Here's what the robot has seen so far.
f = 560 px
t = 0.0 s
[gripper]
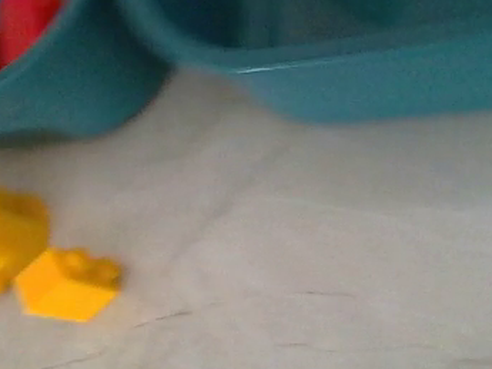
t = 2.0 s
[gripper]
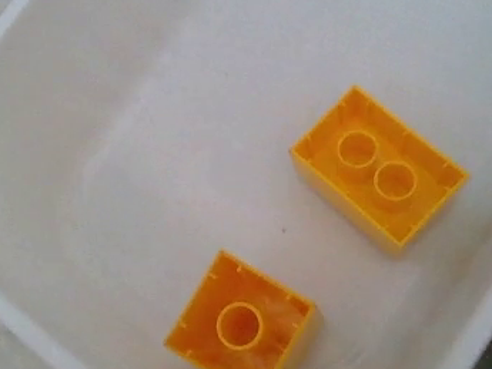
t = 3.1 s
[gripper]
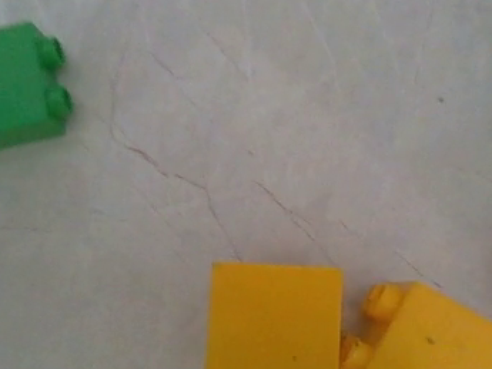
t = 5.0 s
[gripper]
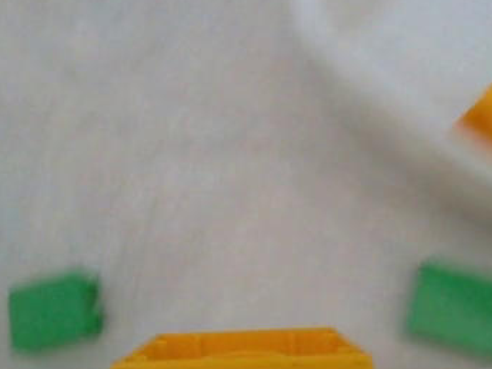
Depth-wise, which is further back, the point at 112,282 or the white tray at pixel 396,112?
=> point at 112,282
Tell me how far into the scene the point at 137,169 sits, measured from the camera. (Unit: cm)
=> 29.6
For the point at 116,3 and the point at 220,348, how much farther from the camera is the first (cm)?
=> 26.0
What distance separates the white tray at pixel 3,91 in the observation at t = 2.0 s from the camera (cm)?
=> 17.9
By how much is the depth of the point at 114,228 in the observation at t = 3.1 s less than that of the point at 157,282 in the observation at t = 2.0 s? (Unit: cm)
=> 3.3
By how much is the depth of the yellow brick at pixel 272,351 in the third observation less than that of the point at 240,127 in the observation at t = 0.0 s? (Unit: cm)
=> 8.0
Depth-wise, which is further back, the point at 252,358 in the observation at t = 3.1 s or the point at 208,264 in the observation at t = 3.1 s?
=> point at 208,264 in the observation at t = 3.1 s
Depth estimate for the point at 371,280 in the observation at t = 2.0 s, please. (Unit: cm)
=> 18.9
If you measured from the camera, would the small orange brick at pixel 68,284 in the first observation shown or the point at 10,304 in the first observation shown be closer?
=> small orange brick at pixel 68,284 in the first observation shown
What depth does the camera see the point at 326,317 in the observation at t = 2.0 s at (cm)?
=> 18.8
